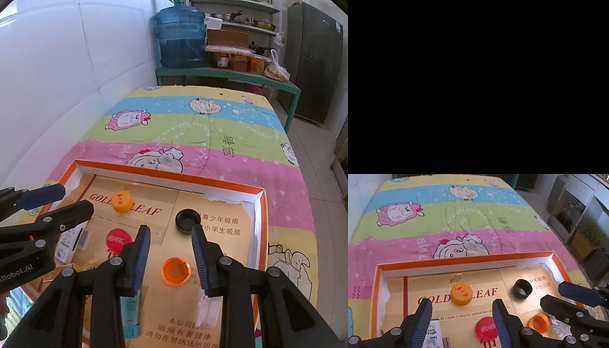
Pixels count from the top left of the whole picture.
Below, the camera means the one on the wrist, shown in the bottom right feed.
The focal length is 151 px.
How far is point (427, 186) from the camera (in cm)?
43.2
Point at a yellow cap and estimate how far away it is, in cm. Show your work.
Pixel: (461, 295)
Endpoints: (450, 294), (472, 294)
Apparent size = 472 − 450 = 22 px
True size ≈ 2.9 cm
Distance from the camera = focal length × true size ÷ apparent size = 151 × 2.9 ÷ 22 = 19.9 cm
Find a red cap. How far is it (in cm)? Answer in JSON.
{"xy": [486, 328], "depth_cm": 16.4}
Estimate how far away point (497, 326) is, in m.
0.10
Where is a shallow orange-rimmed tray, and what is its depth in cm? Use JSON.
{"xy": [560, 264], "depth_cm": 23.2}
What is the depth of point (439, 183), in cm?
45.6
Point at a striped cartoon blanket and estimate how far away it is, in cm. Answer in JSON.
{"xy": [442, 218], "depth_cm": 32.3}
